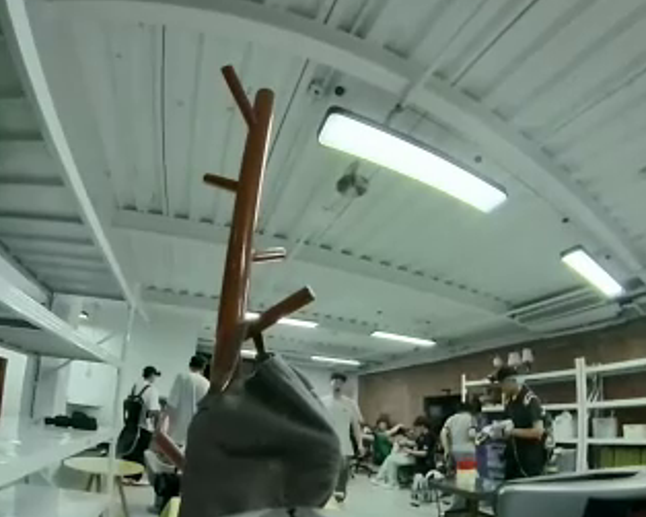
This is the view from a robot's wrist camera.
Which one is less deep in the scene, the surface at <93, 322> or the rack at <237, 227>? Format: JSON

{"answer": "rack at <237, 227>"}

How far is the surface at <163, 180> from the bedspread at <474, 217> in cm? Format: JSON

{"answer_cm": null}

